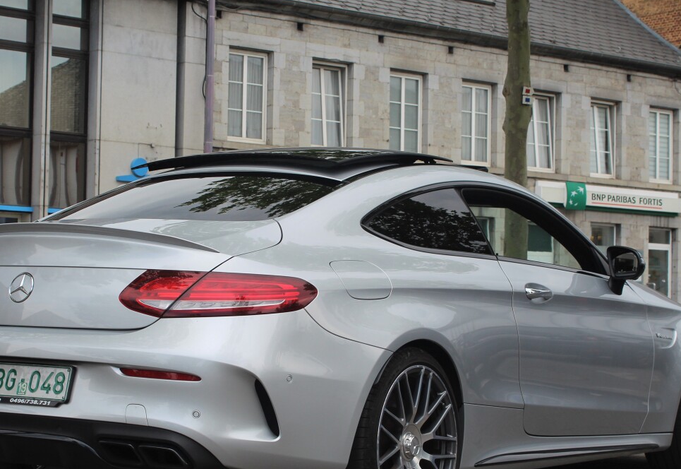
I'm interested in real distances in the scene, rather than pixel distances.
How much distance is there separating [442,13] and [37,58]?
34.3 ft

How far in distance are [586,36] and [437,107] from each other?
5961 millimetres

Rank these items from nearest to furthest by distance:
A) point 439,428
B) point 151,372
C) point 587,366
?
point 151,372 → point 439,428 → point 587,366

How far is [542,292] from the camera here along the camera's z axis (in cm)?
576

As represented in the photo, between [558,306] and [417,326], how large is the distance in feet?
4.10

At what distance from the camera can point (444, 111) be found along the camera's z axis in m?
29.2

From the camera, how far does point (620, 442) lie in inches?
246

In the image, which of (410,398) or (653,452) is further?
(653,452)

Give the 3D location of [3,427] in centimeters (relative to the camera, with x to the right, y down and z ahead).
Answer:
(-123, 70, 440)

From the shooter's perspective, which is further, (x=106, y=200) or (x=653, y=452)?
(x=653, y=452)

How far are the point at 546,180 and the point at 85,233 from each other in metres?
26.8

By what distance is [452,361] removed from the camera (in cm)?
508

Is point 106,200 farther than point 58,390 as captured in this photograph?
Yes

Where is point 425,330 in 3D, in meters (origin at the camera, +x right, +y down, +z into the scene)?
(0.34, 0.38, 4.89)

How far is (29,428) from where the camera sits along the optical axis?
435cm

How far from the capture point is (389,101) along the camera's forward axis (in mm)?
28196

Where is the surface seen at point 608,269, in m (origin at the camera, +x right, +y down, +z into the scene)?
(1.41, 0.18, 6.46)

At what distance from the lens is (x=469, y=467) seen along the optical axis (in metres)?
5.16

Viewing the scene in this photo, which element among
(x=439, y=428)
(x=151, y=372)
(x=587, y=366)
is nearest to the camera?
(x=151, y=372)

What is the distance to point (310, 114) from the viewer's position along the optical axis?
26884 millimetres

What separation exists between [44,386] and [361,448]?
1.19 metres

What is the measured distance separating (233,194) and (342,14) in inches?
892

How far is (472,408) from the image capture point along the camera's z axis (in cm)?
518
